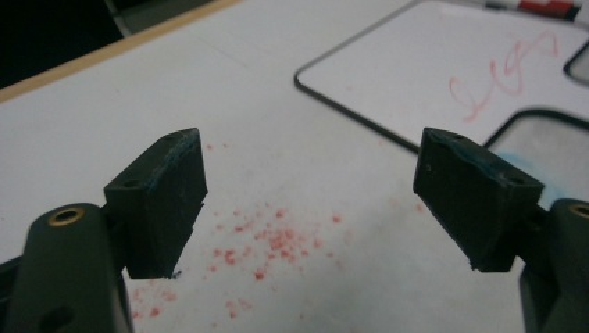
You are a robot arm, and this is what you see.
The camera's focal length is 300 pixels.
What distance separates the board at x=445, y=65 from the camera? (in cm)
23 cm
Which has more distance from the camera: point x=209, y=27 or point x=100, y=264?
Point x=209, y=27
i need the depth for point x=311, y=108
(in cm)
23 cm
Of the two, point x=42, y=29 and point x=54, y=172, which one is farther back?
Point x=42, y=29
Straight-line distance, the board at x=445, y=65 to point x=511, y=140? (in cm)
8 cm
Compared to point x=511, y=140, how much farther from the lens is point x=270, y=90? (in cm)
7 cm
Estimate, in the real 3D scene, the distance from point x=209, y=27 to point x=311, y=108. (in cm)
21 cm
